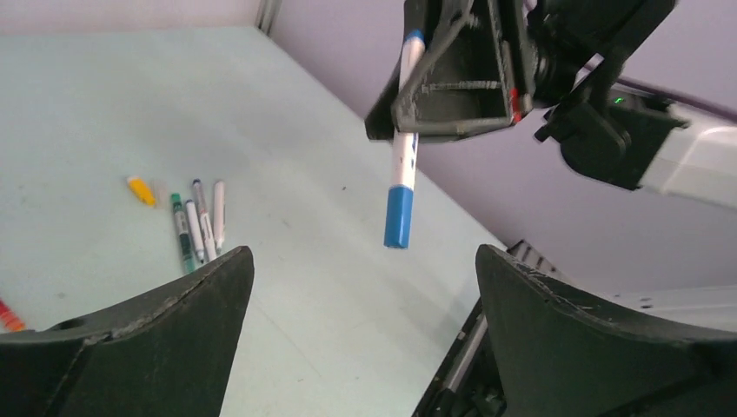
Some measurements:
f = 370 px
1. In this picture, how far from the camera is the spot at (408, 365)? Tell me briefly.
The z-distance from the camera to the spot at (408, 365) is 44.5 cm.
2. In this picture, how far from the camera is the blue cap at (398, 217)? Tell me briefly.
The z-distance from the camera to the blue cap at (398, 217) is 18.2 cm.
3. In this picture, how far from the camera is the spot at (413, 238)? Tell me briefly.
The z-distance from the camera to the spot at (413, 238) is 59.4 cm.
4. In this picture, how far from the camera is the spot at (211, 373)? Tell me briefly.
The z-distance from the camera to the spot at (211, 373) is 10.9 cm.
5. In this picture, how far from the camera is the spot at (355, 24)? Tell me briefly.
The z-distance from the camera to the spot at (355, 24) is 72.9 cm.
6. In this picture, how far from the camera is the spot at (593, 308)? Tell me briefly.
The z-distance from the camera to the spot at (593, 308) is 8.3 cm.
